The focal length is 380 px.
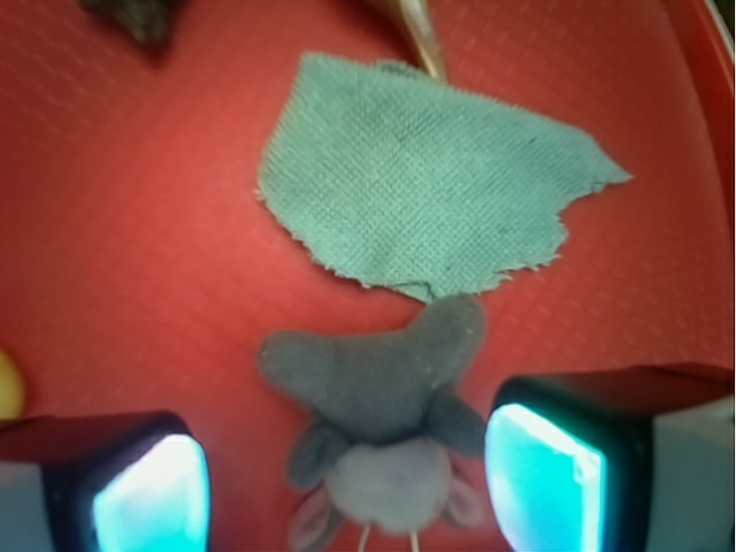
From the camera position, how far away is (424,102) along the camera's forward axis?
112 millimetres

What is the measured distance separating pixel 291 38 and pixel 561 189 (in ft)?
0.328

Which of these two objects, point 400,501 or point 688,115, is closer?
point 400,501

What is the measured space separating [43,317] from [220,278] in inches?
2.36

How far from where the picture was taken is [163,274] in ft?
0.385

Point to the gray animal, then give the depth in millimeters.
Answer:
(374, 397), 96 millimeters

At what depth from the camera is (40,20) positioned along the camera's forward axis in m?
0.114

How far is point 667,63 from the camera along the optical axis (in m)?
0.125

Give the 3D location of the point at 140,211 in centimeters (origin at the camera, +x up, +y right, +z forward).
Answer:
(2.2, -6.6, 11.7)

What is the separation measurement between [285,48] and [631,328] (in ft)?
0.492

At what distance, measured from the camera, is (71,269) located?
0.116 m

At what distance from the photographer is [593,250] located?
125 mm

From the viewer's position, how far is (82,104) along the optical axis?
0.115 meters

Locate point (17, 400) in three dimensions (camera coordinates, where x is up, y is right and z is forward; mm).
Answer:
(-38, -106, 111)

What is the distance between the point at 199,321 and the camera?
118 mm

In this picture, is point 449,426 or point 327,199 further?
point 327,199

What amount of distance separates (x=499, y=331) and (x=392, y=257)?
1.73 inches
